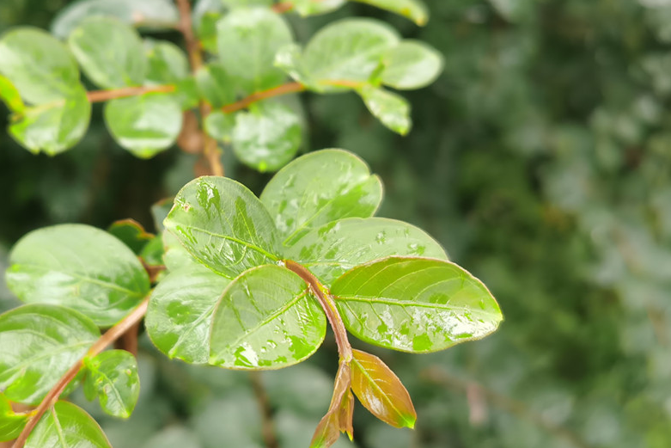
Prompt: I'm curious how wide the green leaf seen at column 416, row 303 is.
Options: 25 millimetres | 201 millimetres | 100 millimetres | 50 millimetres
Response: 25 millimetres

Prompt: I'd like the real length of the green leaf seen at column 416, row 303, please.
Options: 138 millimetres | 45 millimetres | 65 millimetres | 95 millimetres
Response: 45 millimetres

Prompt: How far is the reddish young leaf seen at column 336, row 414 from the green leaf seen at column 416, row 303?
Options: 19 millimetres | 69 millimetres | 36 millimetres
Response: 36 millimetres

